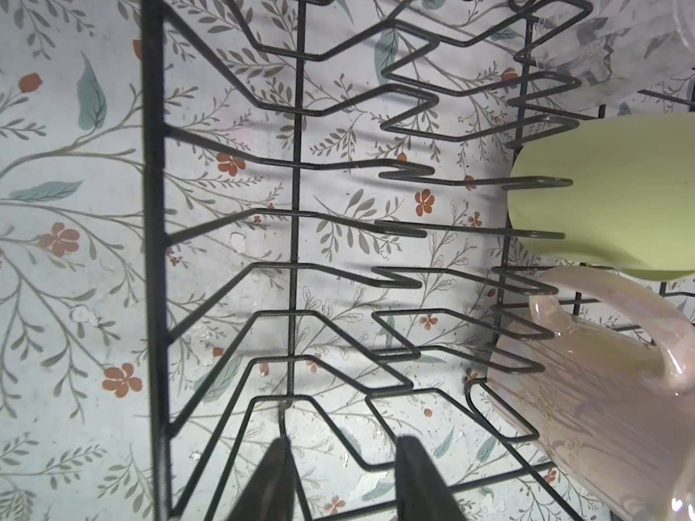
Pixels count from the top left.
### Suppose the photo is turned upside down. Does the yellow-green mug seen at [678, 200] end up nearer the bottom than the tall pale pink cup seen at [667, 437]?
yes

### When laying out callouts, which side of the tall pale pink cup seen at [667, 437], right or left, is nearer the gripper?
left

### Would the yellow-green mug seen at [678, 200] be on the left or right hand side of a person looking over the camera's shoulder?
right

